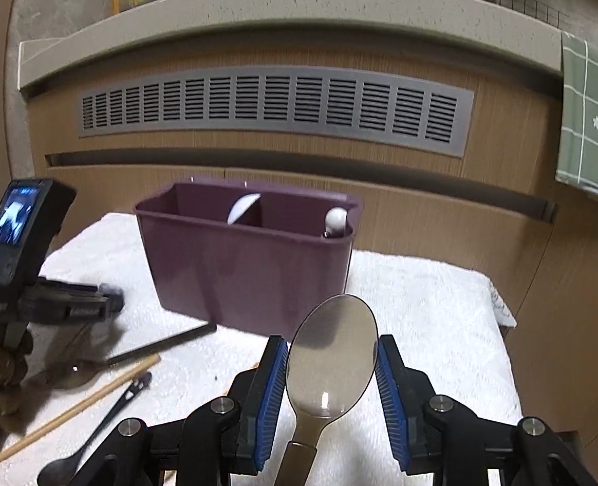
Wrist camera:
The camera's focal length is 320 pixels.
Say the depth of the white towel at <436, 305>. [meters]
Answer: about 0.304m
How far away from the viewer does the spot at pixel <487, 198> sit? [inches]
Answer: about 13.1in
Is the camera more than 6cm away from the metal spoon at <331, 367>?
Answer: yes
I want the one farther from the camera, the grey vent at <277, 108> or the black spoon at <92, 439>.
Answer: the grey vent
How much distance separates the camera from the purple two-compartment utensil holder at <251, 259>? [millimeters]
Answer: about 228mm
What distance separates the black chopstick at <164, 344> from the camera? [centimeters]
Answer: about 24.6cm
